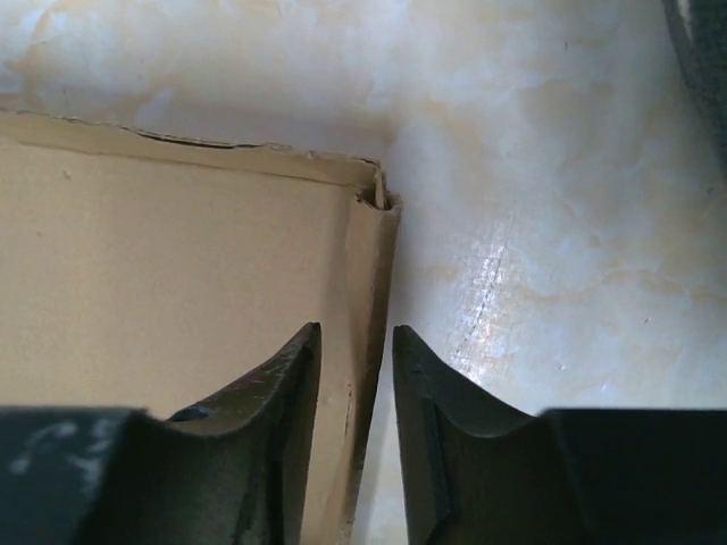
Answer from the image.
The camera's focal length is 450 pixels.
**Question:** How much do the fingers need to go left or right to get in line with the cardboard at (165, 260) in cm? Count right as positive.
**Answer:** -7.4

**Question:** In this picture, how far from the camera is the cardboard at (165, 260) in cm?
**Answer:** 17.5

